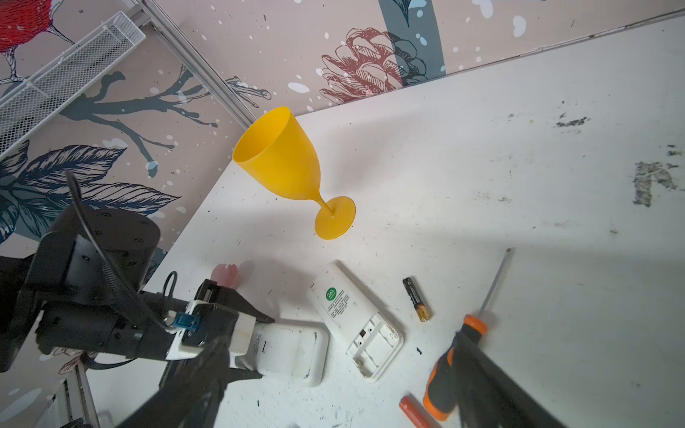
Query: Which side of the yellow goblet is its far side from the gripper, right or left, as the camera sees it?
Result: left
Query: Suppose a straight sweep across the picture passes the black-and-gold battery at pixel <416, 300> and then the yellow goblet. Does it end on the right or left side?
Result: left
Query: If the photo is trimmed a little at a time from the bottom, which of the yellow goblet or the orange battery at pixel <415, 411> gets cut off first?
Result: the orange battery
